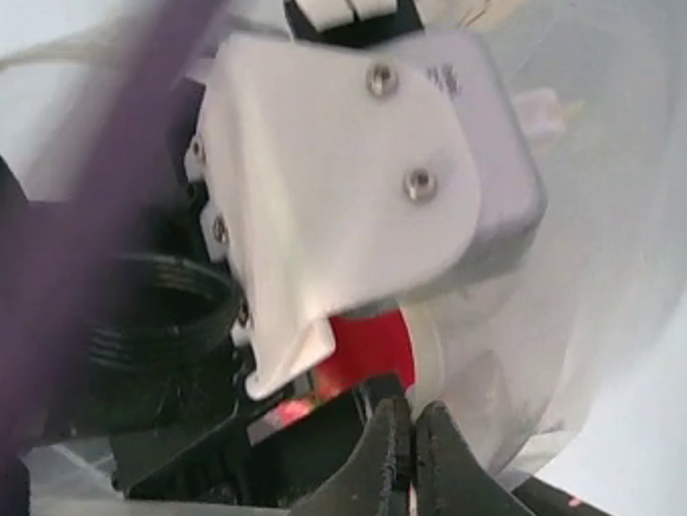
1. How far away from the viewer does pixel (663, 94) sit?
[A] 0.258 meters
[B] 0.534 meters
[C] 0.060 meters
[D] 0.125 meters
A
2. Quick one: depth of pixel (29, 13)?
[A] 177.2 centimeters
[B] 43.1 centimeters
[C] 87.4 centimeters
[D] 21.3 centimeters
B
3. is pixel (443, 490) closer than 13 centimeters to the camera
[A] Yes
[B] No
A
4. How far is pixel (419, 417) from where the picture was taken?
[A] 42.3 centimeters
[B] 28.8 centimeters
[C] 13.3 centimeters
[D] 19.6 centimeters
C
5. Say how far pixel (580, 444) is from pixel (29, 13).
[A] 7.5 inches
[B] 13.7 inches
B
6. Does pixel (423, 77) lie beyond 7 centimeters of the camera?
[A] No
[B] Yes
B
